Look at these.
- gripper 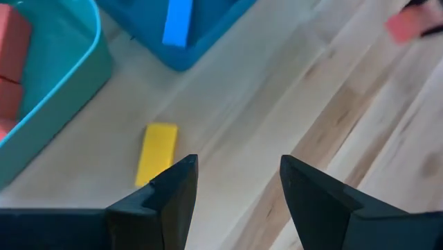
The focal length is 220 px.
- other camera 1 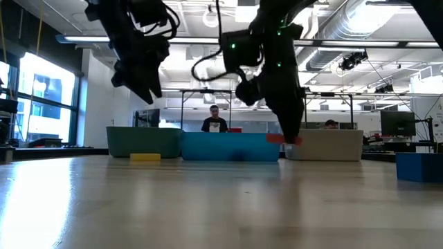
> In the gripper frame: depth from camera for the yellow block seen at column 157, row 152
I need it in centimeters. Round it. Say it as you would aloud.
Twenty-one centimetres
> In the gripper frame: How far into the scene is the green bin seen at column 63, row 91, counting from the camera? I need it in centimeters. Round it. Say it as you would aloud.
Fifteen centimetres
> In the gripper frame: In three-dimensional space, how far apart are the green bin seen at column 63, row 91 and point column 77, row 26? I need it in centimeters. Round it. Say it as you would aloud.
Eleven centimetres
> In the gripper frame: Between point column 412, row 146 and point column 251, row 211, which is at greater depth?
Point column 412, row 146
